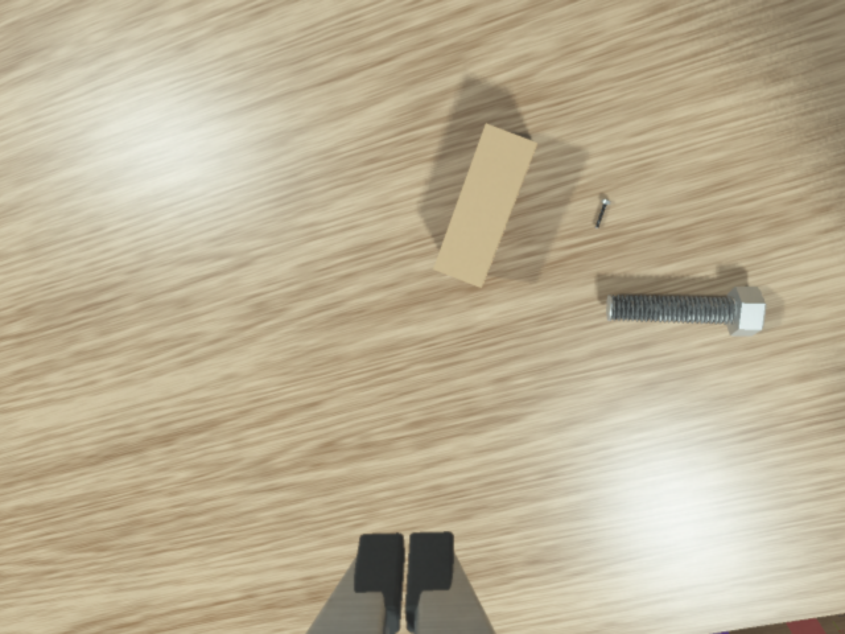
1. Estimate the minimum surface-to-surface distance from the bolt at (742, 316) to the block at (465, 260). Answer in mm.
70
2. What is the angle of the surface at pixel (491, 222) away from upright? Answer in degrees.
90
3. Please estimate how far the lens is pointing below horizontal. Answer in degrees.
73
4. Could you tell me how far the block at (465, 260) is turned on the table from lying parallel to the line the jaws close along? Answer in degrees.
69
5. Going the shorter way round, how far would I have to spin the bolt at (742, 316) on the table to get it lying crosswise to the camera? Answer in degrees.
1
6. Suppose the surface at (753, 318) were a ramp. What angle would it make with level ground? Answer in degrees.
0
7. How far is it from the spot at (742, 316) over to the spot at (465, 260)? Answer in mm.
155
